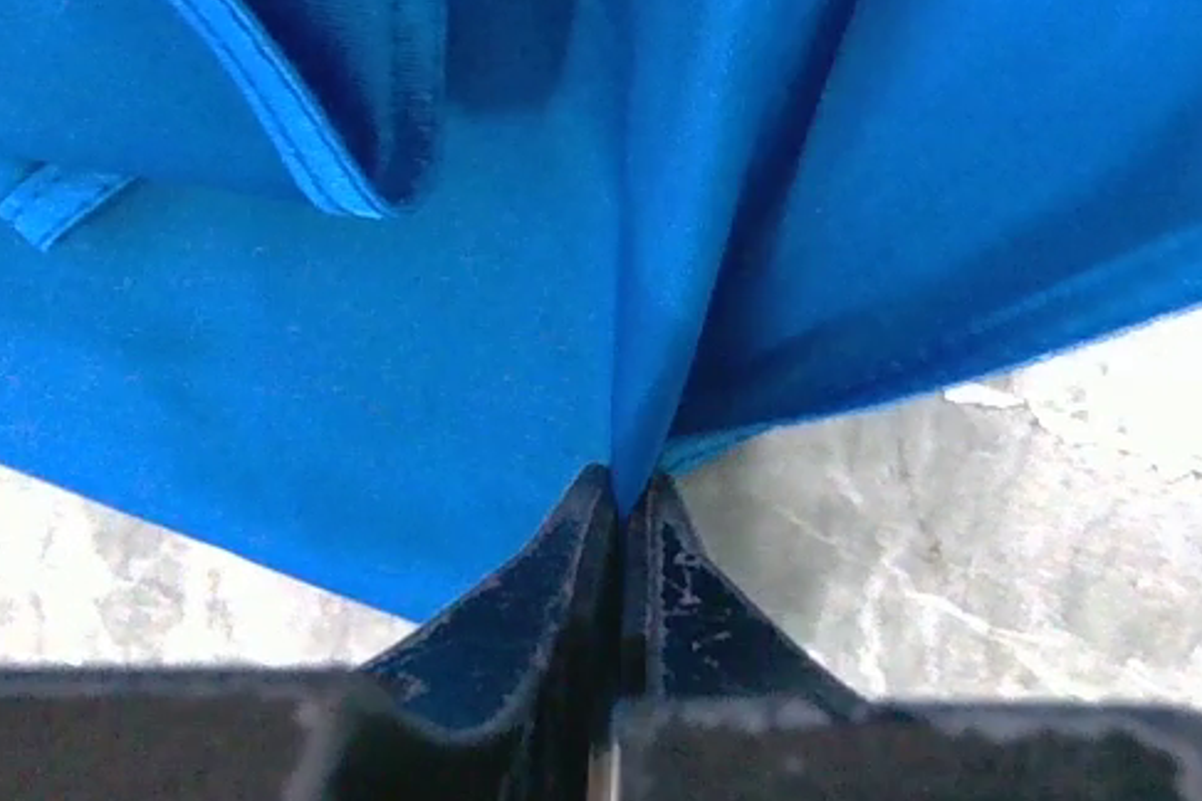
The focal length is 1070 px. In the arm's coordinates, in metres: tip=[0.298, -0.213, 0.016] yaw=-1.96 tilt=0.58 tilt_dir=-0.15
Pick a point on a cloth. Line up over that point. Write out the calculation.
Cloth: at (332, 144)
Spot straight below the gripper: (639, 469)
Gap right in the picture ≈ -0.027 m
Gap up in the picture ≈ 0.050 m
Picture right, in the arm's axes = (cos(yaw), sin(yaw)) = (cos(-1.96), sin(-1.96)) = (-0.379, -0.925)
Picture up, in the arm's axes = (-sin(yaw), cos(yaw)) = (0.925, -0.379)
Move = gap right · picture right + gap up · picture up = -0.027 · (-0.379, -0.925) + 0.050 · (0.925, -0.379) = (0.056, 0.006) m
Goal = tip + move = (0.298, -0.213) + (0.056, 0.006) = (0.354, -0.207) m
Length of the move = √(0.056² + 0.006²) = 0.056 m
Lined up before moving (within 0.02 m)? 0.056 ≥ 0.02, so no
